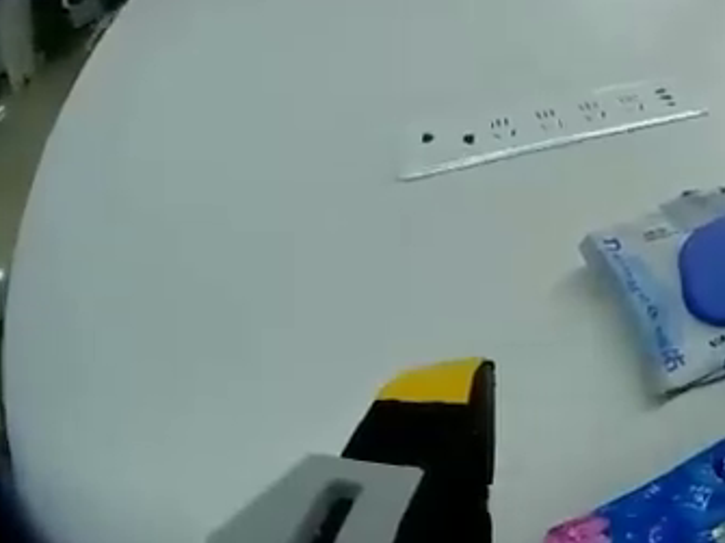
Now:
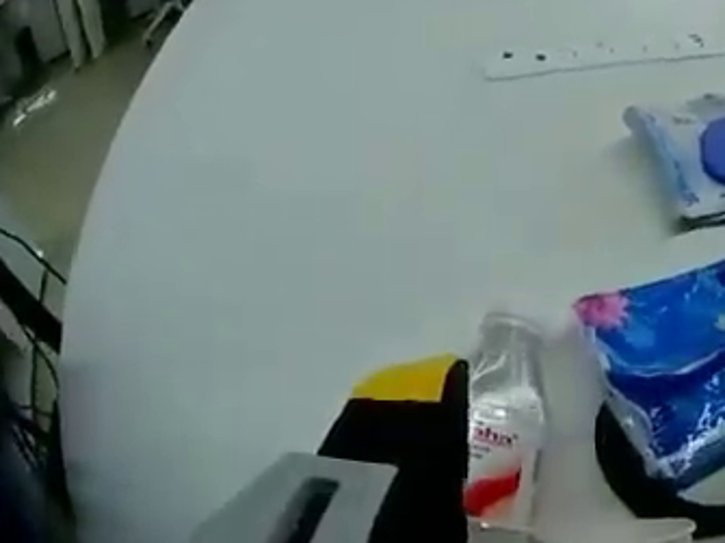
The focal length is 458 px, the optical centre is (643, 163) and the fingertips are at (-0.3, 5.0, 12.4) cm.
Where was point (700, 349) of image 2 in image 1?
out of view
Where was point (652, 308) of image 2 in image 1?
[636, 523]
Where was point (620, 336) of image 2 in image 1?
out of view
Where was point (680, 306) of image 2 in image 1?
[669, 515]
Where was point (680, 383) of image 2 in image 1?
out of view
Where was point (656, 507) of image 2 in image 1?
out of view
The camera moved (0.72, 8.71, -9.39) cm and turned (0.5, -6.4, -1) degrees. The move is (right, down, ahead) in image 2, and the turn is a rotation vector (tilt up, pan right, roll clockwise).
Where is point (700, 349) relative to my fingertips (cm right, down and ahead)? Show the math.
Same point in image 1: out of view, so can't triangulate
Depth ≈ 22.4 cm
Right of the camera ≈ 3.0 cm
Down from the camera ≈ 9.7 cm
From the fingertips = (right, down, depth) - fingertips = (3.0, 9.7, 22.4) - (-0.3, 5.0, 12.4) = (3.3, 4.7, 10.0) cm
If I closed now, would that point be between the fingertips? no
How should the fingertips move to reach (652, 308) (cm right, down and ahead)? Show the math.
Same point in image 1: (636, 523)
Lens distortion: too large to triangulate
Depth ≈ 25.6 cm
Right of the camera ≈ 0.5 cm
Down from the camera ≈ 8.4 cm
From the fingertips = (right, down, depth) - fingertips = (0.5, 8.4, 25.6) - (-0.3, 5.0, 12.4) = (0.8, 3.4, 13.2) cm
If I closed now, would that point be between the fingertips? no
